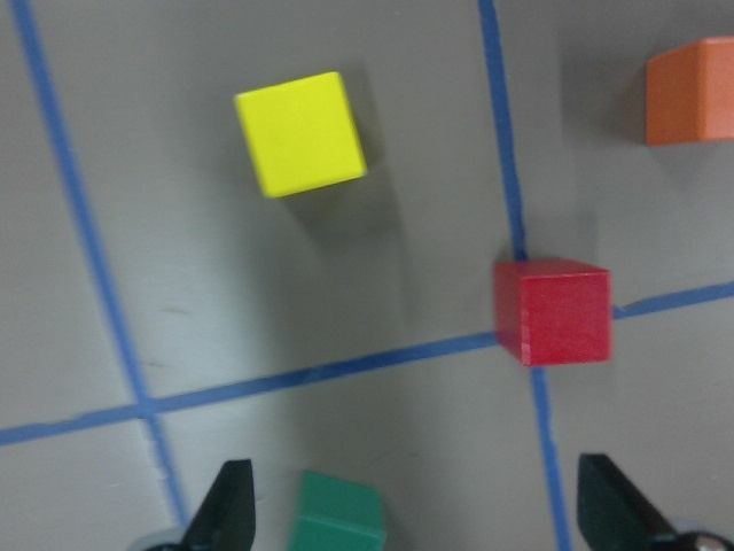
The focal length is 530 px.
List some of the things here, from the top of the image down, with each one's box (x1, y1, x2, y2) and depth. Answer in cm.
- orange cube: [646, 37, 734, 146], 30.0 cm
- yellow cube: [235, 72, 366, 197], 27.5 cm
- red cube: [494, 259, 611, 366], 30.1 cm
- green cube: [289, 472, 386, 551], 32.6 cm

